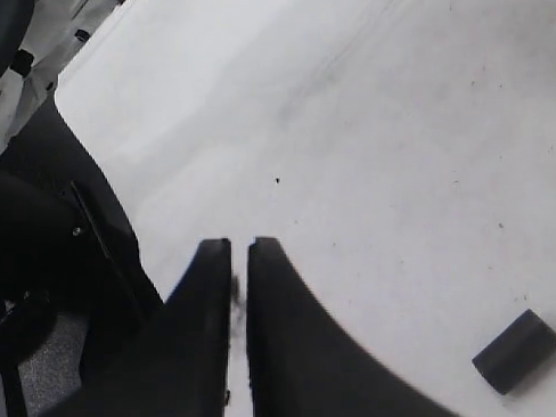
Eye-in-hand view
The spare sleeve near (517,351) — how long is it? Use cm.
3.3 cm.
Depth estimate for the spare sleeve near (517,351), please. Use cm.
23.2 cm.
